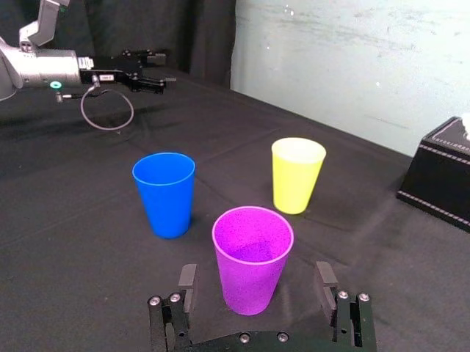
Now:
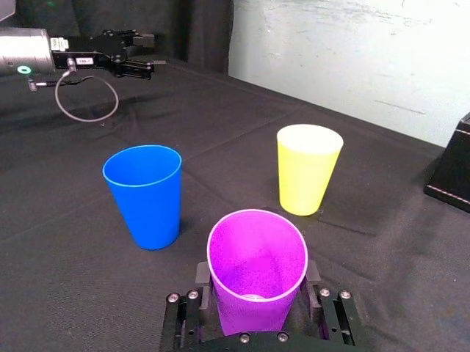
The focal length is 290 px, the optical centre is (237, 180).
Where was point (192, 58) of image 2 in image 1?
[195, 71]
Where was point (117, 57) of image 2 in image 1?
[135, 75]
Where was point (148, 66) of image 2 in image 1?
[161, 83]
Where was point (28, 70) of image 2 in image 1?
[58, 85]
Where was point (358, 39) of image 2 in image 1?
[349, 59]
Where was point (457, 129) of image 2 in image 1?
[420, 145]
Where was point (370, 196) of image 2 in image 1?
[350, 199]
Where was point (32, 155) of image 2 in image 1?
[59, 158]
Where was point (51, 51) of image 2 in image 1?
[79, 69]
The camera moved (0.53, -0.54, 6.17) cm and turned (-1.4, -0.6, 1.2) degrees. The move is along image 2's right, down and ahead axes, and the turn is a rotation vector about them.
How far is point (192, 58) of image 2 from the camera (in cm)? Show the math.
Match in image 1: (195, 71)
Lens distortion: small
Without the rotation = (195, 71) rotated by (1.4, 0.6, -1.2) degrees = (195, 64)
Shift in y = 64 - 58 = 6 px, too small to triangulate
Estimated depth ≈ 97.4 cm
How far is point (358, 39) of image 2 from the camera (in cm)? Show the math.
Match in image 1: (349, 59)
Lens distortion: small
Without the rotation = (349, 59) rotated by (1.4, 0.6, -1.2) degrees = (351, 48)
Shift in y = 48 - 39 = 9 px, too small to triangulate
Estimated depth ≈ 72.0 cm
